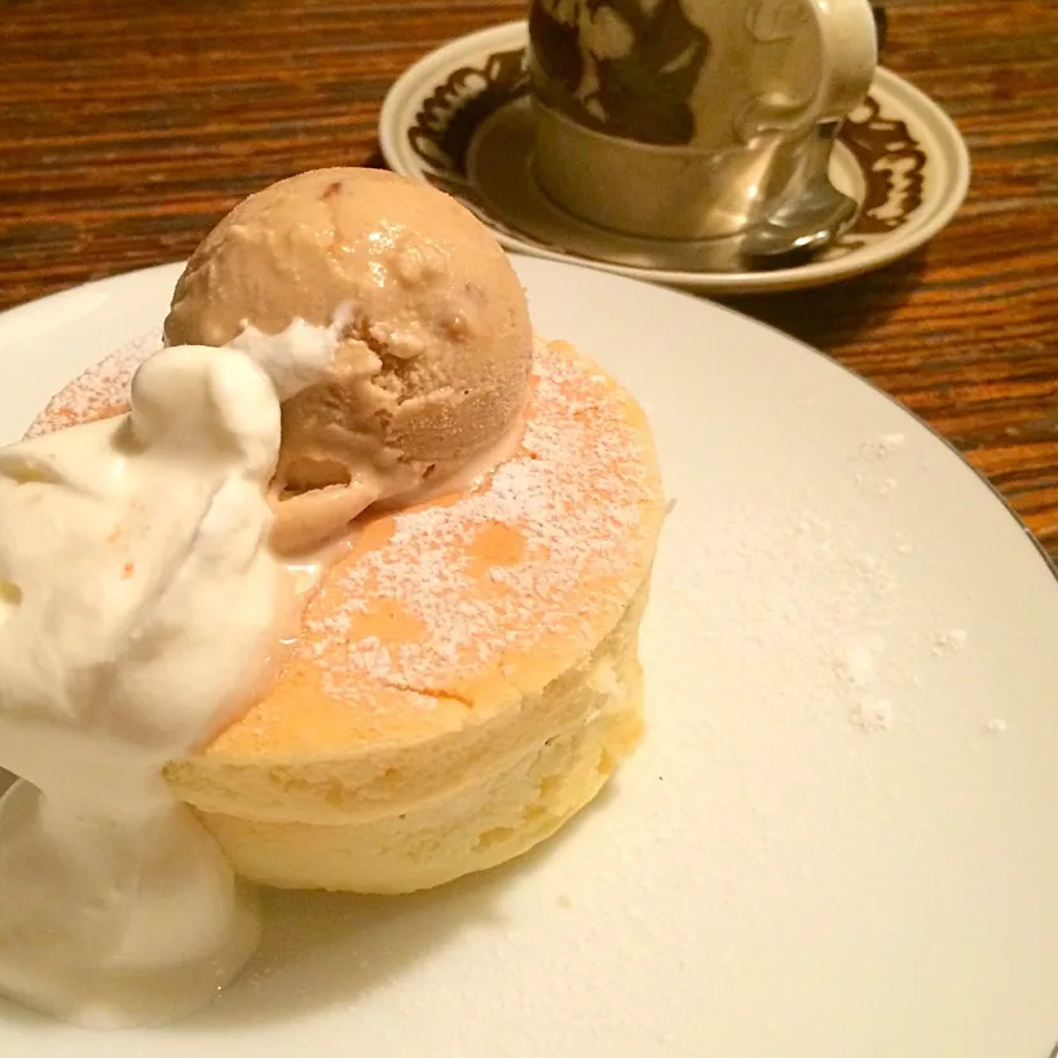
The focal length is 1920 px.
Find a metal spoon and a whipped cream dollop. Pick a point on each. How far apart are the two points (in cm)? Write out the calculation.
Metal spoon: at (803, 210), depth ≈ 44.3 cm
Whipped cream dollop: at (115, 679), depth ≈ 27.7 cm
Gap across the image ≈ 15.3 cm
Depth gap = 44.3 − 27.7 = 16.6 cm
Total distance = √(gap across the image² + depth gap²) = √(15.3² + 16.6²) = 22.6 cm
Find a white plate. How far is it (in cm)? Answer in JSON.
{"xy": [497, 171], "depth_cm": 47.0}
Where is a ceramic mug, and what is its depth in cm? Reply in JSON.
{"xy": [688, 27], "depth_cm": 41.4}
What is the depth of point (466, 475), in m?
0.319
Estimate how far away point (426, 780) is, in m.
0.298
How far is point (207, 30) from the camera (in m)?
0.549
